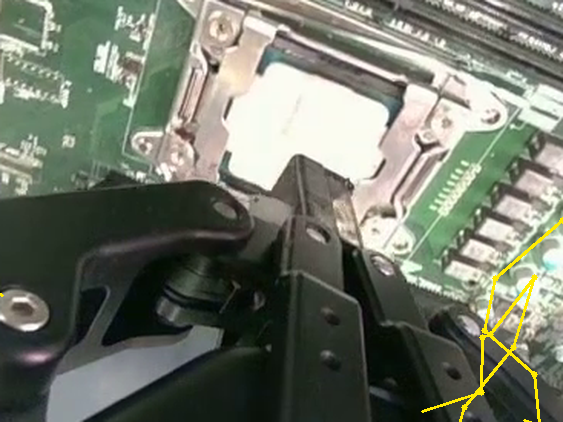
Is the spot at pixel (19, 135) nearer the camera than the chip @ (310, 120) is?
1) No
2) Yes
1
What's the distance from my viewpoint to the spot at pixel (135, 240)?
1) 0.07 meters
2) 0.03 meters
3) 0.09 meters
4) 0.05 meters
3
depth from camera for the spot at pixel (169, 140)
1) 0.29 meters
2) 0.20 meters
2
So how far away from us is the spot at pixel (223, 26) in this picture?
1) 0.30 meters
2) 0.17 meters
2
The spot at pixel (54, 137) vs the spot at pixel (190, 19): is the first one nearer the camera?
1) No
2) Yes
1
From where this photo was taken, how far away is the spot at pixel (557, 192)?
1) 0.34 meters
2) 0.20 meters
2
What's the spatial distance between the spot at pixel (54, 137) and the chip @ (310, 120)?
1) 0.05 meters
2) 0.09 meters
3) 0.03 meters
2
